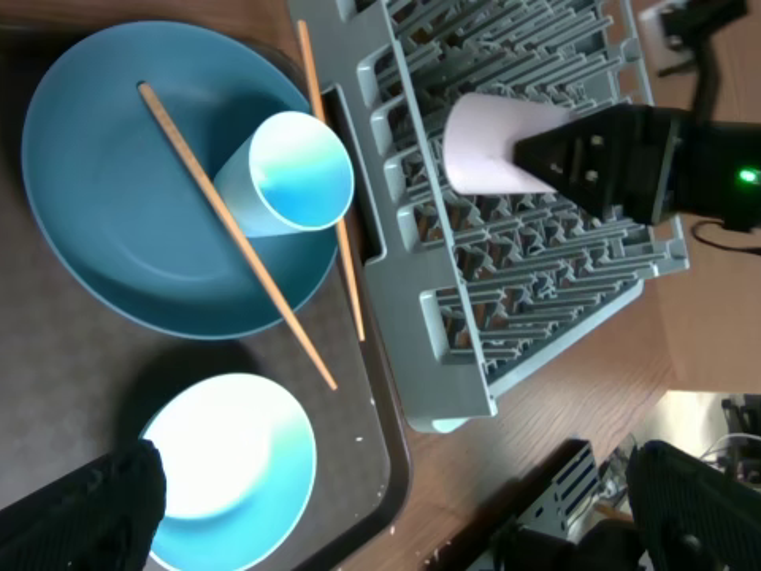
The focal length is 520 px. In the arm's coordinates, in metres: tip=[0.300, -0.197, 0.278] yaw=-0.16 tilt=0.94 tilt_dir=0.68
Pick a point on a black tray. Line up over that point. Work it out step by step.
Black tray: pixel (30, 378)
Going straight down, the gripper lands at: (68, 407)
Gap right in the picture ≈ -0.020 m
Gap up in the picture ≈ 0.017 m
Picture right, in the arm's axes = (cos(yaw), sin(yaw)) = (cos(-0.16), sin(-0.16)) = (0.987, -0.159)
Picture up, in the arm's axes = (-sin(yaw), cos(yaw)) = (0.159, 0.987)
Move = gap right × picture right + gap up × picture up = -0.020 × (0.987, -0.159) + 0.017 × (0.159, 0.987) = (-0.017, 0.020) m
Goal = tip + move = (0.300, -0.197) + (-0.017, 0.020) = (0.283, -0.177) m
Distance to move = √((-0.017)² + 0.020²) = 0.026 m
Lined up to begin with (within 0.02 m)? 0.026 ≥ 0.02, so no
